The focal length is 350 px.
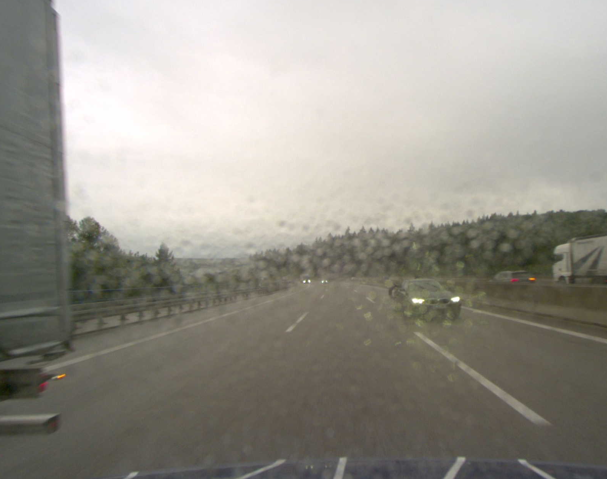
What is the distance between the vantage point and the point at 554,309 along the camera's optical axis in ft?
32.6

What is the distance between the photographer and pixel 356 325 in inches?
463

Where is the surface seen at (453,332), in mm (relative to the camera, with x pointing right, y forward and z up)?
(4379, 9442, -2681)

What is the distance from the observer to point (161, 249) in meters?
82.1

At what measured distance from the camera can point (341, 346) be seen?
27.4 feet

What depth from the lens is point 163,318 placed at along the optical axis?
16738mm

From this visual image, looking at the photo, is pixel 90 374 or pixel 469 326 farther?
pixel 469 326

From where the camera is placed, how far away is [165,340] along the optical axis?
1074cm

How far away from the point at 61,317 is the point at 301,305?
19752mm

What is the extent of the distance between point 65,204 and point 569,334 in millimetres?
10447

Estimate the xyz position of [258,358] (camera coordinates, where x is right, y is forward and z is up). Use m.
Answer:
(-0.95, 7.50, -2.59)

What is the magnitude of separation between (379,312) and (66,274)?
14.2 m

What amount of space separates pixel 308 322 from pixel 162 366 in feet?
22.0

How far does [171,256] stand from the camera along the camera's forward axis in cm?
8345

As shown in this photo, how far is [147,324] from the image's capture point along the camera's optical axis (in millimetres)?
15173

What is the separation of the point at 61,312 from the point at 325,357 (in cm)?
537

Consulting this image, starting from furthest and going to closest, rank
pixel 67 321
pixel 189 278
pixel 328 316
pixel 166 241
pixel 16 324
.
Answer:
pixel 166 241 > pixel 189 278 > pixel 328 316 > pixel 67 321 > pixel 16 324

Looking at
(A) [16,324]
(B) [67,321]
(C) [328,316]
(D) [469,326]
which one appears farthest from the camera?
(C) [328,316]

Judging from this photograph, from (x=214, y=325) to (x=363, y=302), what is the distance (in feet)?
36.3

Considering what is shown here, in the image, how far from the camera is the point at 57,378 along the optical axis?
2.72 metres

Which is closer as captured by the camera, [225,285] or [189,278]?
[225,285]

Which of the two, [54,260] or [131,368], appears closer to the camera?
[54,260]

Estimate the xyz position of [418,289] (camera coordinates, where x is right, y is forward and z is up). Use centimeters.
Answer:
(485, 1404, -210)
